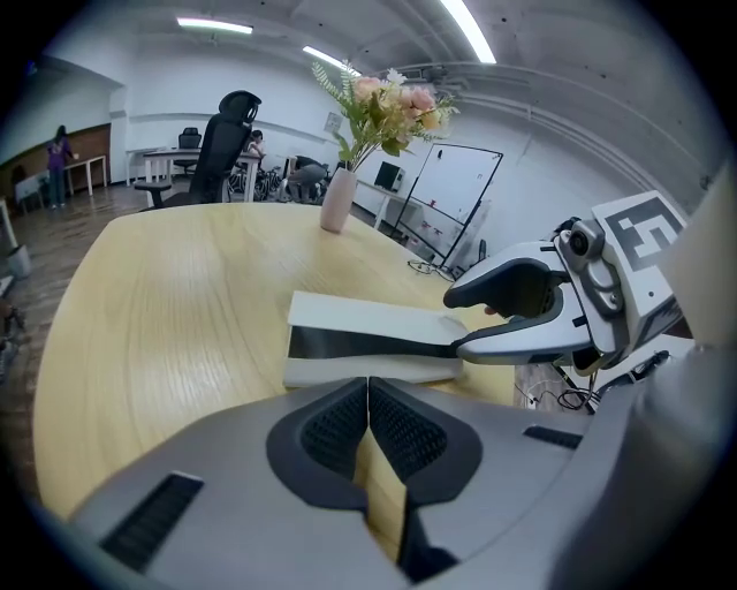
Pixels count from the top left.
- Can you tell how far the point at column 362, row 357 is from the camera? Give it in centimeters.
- 13.4 centimeters
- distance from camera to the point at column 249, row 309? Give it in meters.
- 0.148 meters
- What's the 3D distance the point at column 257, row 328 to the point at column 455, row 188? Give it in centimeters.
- 257.0 centimeters
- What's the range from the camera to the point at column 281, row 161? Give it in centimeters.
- 345.5 centimeters
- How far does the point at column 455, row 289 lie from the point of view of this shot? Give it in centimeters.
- 15.7 centimeters
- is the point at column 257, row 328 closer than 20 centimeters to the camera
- yes
